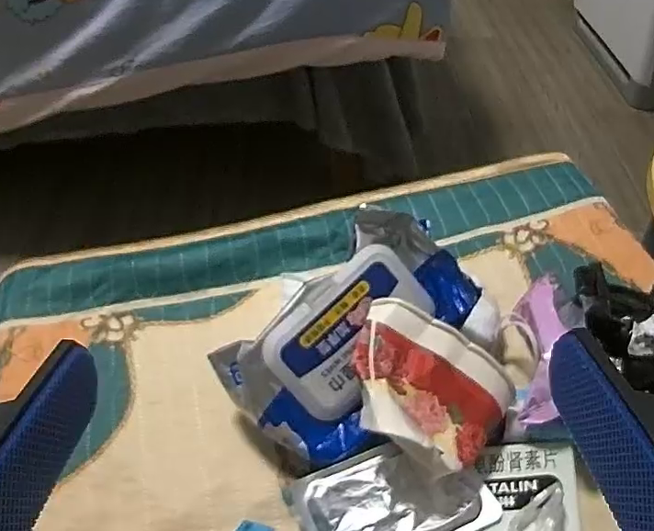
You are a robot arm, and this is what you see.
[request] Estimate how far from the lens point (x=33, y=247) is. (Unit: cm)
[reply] I'd estimate 76.8 cm.
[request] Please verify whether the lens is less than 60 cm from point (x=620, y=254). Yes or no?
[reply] yes
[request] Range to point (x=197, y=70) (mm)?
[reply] 571 mm, roughly.
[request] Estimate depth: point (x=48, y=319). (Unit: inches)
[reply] Around 15.7 in.
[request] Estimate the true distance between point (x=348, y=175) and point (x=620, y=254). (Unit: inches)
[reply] Best guess: 17.4 in.
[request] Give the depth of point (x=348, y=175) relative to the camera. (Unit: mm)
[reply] 783 mm or so.
